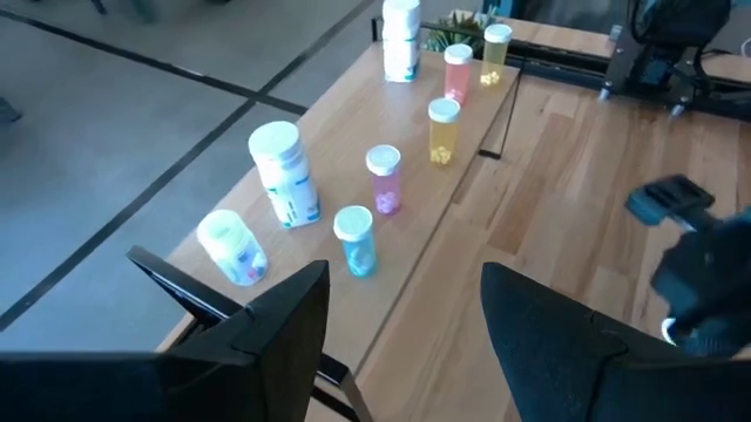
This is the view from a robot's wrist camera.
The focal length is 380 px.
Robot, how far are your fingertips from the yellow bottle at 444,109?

9.7 inches

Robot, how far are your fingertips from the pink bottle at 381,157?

7.8 inches

